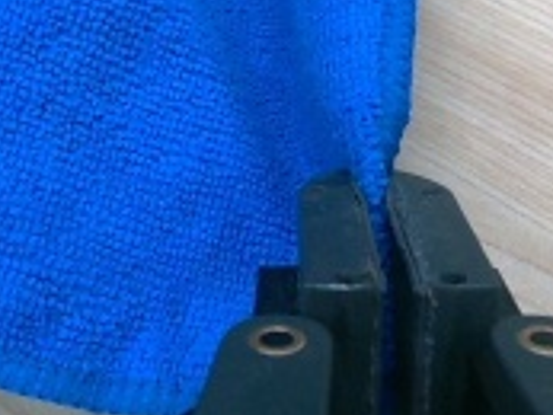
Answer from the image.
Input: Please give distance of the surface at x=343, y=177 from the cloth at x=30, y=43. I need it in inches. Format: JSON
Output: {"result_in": 2.6}
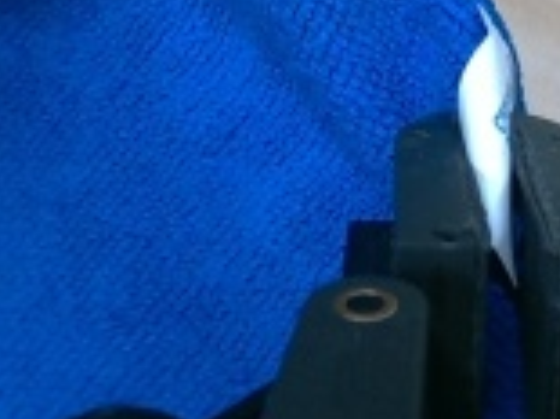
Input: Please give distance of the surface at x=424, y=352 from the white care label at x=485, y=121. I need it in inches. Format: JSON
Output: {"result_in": 1.5}
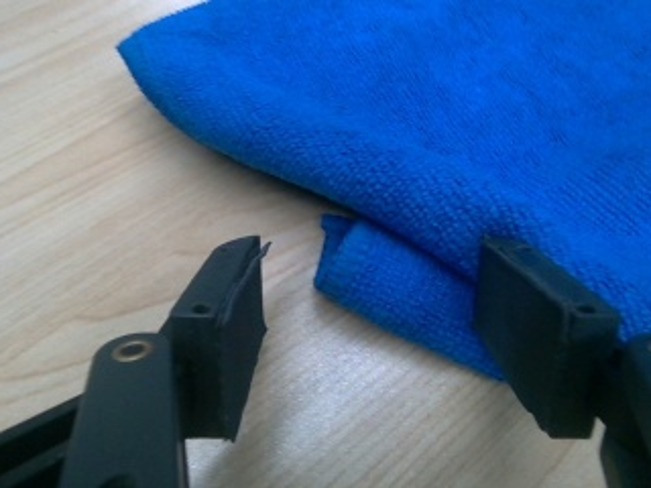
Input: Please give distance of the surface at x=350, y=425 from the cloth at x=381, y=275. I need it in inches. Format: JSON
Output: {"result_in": 1.5}
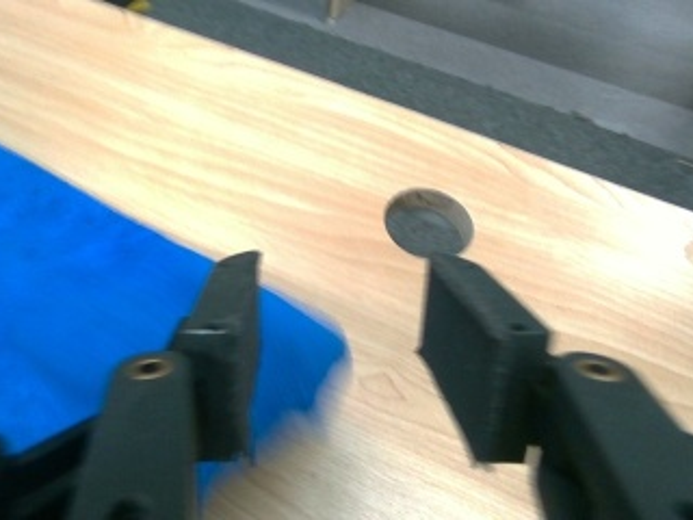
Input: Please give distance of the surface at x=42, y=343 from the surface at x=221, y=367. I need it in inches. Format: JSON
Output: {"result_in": 7.0}
